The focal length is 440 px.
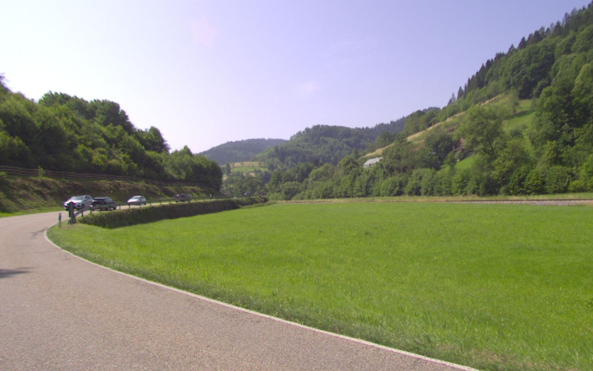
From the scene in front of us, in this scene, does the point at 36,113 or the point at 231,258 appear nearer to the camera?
the point at 231,258

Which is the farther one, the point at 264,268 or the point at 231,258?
the point at 231,258

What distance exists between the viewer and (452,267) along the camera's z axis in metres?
16.1

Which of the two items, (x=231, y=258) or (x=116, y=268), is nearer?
(x=116, y=268)

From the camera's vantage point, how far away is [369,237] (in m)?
27.5

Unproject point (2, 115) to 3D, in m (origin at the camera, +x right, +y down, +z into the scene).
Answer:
(-42.61, -9.86, 68.63)

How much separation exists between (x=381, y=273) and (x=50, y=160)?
6711 cm

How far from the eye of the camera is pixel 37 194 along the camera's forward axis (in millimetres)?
57491

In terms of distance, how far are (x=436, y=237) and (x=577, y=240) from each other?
7.48 metres

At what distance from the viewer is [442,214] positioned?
141 feet

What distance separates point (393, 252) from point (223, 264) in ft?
27.3

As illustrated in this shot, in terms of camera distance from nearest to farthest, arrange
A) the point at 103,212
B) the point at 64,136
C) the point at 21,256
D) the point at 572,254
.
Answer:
the point at 21,256 → the point at 572,254 → the point at 103,212 → the point at 64,136

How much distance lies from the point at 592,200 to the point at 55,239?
51.8m

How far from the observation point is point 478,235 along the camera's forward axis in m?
24.6

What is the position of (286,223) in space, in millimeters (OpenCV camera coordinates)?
(-893, 3872, 46030)

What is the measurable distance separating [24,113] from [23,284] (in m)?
73.1

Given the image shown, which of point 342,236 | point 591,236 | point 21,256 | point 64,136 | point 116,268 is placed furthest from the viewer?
point 64,136

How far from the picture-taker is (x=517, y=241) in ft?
68.5

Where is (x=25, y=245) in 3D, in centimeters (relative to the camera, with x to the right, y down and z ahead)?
(-1004, 218, 1731)

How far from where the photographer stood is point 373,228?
33577mm

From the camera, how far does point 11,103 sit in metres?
71.5

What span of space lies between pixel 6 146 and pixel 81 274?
2400 inches

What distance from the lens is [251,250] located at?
987 inches
